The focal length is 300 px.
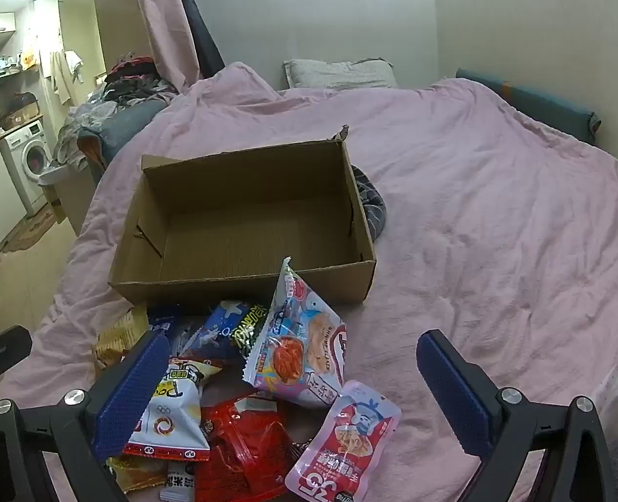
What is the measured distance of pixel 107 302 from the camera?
14.15 inches

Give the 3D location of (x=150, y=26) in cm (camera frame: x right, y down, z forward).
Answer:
(-60.7, -88.6, 81.7)

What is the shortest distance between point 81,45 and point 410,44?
319.7 centimetres

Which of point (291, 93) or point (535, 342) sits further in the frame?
point (291, 93)

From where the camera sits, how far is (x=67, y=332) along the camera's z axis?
0.298 m

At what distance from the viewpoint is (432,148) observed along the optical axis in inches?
26.84

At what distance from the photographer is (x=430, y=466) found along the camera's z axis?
184 mm

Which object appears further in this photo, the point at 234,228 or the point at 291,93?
the point at 291,93

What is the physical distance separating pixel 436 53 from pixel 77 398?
2.145 m

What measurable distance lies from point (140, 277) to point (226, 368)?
16.5cm

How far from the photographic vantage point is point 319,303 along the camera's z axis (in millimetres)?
261

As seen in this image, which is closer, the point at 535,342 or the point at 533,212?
the point at 535,342

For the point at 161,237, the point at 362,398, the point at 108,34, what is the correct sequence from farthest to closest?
the point at 108,34 > the point at 161,237 > the point at 362,398

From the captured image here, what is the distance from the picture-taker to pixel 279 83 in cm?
157.3

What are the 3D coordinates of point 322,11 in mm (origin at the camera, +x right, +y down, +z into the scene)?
(101, -1368, 1334)

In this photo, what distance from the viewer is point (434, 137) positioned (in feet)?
2.475

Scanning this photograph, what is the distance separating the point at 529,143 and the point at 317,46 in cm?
130.2

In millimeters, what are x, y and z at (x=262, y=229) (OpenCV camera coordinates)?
(-66, -30, 424)

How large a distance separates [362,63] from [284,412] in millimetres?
1790

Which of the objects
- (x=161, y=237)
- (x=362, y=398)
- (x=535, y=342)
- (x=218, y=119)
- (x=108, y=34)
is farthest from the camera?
(x=108, y=34)

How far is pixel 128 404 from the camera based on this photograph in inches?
2.74

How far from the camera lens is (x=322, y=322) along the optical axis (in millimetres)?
254

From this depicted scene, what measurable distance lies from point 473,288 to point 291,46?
1674mm
